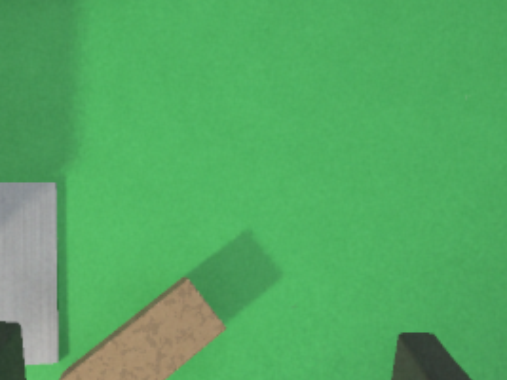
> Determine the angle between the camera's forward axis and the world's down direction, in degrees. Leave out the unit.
15
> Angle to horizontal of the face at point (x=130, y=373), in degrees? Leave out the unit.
0
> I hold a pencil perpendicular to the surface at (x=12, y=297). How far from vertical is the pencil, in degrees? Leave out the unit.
0
